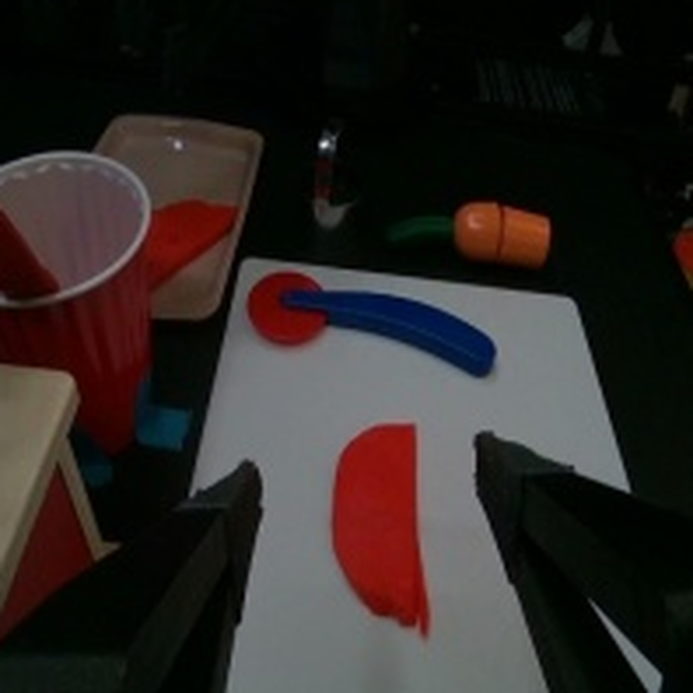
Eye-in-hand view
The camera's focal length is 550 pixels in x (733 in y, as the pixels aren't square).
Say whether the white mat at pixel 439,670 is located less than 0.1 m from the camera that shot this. no
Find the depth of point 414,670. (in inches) 11 in
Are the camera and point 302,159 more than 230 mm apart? yes
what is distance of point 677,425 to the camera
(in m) 0.38 m
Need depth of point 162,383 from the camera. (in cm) 37 cm
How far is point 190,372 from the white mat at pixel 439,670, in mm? 216 mm
